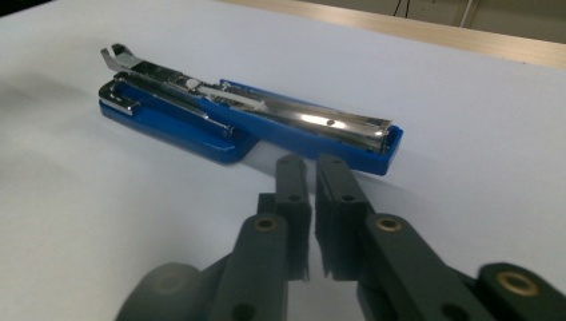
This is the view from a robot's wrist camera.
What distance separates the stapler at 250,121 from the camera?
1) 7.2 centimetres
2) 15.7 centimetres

2

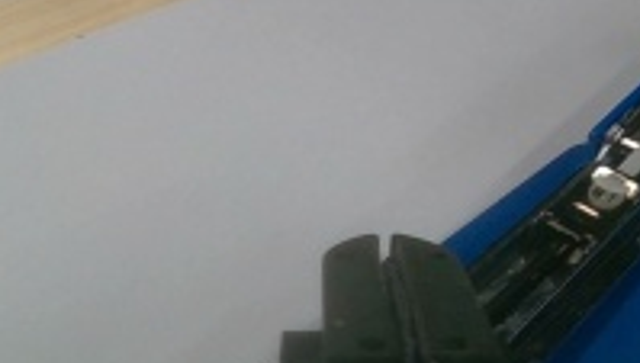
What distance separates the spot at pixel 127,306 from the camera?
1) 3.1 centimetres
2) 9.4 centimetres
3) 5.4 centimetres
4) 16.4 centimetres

4

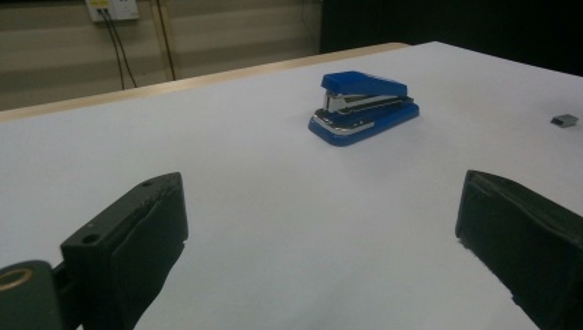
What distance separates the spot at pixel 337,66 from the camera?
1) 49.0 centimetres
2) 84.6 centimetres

1

